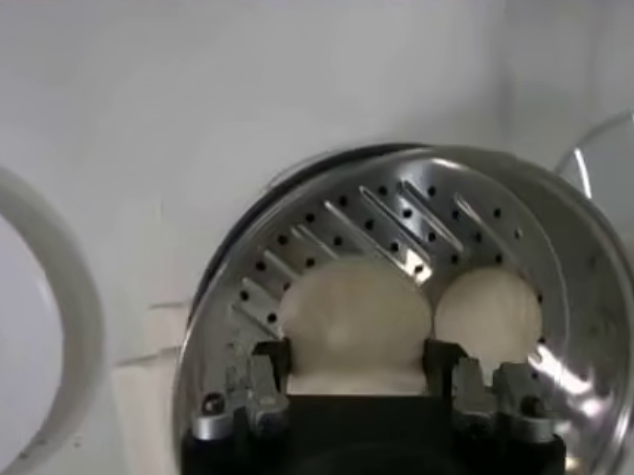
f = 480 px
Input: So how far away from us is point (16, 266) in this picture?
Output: ~41.9cm
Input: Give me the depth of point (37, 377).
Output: ~43.8cm
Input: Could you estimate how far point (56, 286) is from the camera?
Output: ~44.0cm
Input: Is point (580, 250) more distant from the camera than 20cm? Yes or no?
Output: Yes
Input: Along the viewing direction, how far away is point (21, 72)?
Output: ~40.5cm
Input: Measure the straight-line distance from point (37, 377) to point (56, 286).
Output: ~8.3cm
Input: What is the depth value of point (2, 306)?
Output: ~42.9cm
